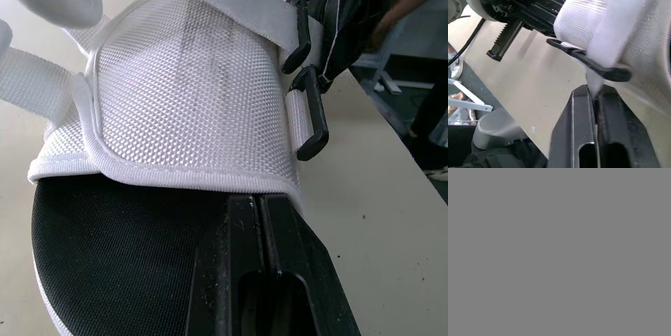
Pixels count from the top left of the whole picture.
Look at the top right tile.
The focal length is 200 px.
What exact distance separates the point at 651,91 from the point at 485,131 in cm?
38.9

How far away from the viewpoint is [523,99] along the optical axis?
21.1 cm

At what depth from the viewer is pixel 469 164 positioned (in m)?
0.348

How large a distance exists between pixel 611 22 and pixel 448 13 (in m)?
0.200

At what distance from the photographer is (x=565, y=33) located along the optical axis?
0.102 metres

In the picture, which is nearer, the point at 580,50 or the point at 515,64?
the point at 580,50

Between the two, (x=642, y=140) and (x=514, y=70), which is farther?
(x=514, y=70)

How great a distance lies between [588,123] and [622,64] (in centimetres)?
2.3

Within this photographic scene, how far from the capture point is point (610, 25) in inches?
2.62

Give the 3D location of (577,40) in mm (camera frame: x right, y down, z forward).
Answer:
(8, -20, 92)

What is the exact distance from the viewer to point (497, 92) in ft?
0.794

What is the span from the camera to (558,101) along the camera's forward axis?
184 mm

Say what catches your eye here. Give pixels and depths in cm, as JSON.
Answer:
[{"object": "white strap", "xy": [620, 16], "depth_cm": 6.3}]

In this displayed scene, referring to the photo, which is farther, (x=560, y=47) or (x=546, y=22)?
(x=546, y=22)

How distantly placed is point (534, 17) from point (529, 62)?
67 millimetres

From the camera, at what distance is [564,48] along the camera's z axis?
0.102m

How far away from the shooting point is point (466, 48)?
0.314 metres

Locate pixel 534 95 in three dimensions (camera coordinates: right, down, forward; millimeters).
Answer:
(-25, 11, 204)
